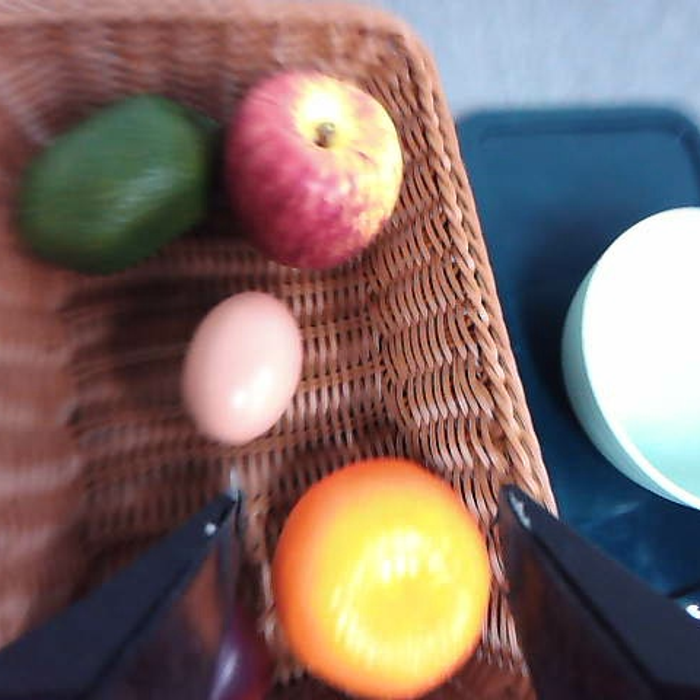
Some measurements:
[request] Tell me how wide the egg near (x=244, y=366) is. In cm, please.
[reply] Approximately 4.3 cm.
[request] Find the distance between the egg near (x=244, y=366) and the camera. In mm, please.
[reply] Approximately 245 mm.
